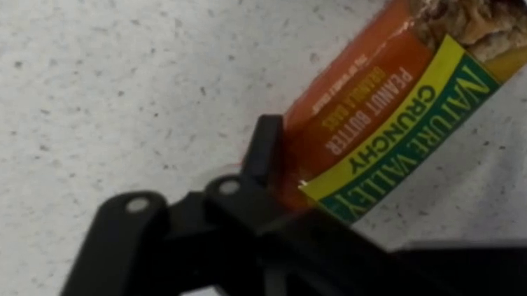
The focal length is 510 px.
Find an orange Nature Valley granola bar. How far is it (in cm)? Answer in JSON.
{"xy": [455, 33], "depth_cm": 15.1}
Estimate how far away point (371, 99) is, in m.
0.157
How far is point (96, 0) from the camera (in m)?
0.159
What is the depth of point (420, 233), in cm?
20.6
